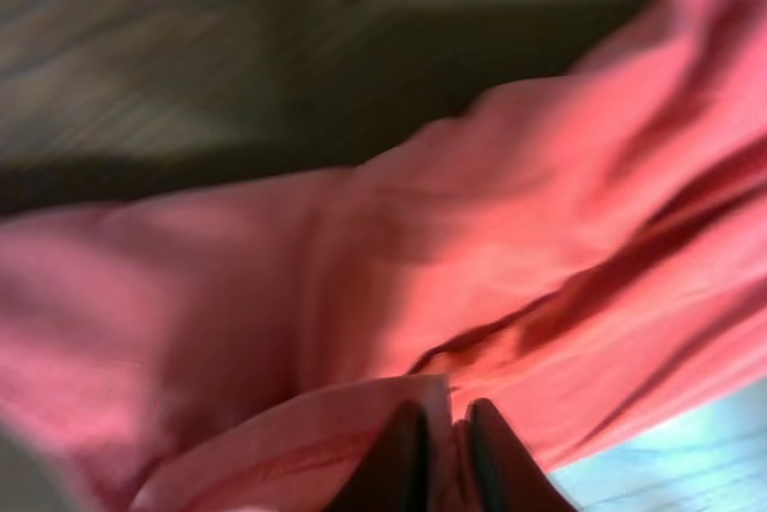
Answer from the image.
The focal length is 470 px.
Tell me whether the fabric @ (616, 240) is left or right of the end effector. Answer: right
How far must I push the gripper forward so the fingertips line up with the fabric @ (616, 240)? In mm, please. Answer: 79 mm
